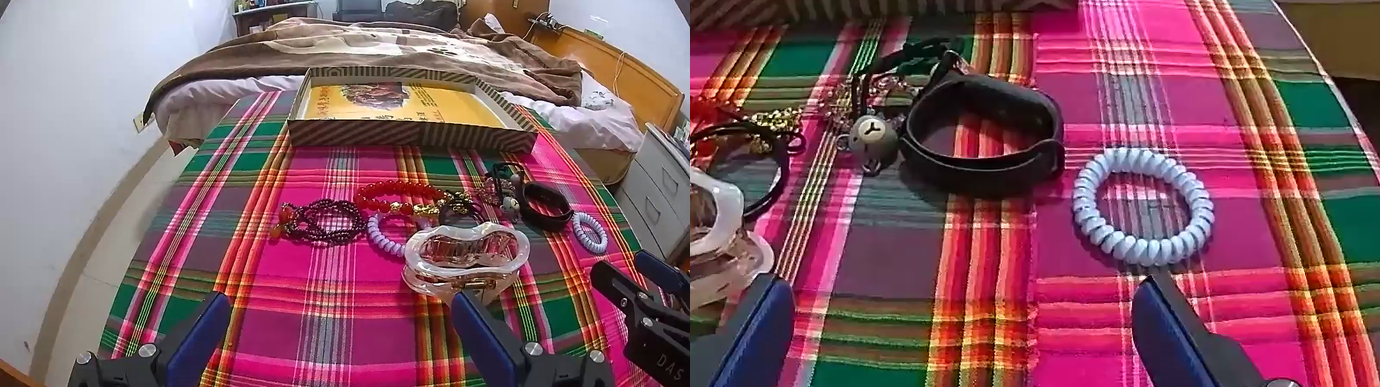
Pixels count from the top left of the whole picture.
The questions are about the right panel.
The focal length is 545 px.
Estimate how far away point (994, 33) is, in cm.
29.0
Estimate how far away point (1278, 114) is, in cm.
23.0
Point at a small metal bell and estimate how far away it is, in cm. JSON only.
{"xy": [873, 135], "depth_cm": 22.0}
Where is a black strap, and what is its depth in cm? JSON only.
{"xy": [986, 130], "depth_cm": 23.6}
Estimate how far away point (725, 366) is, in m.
0.079
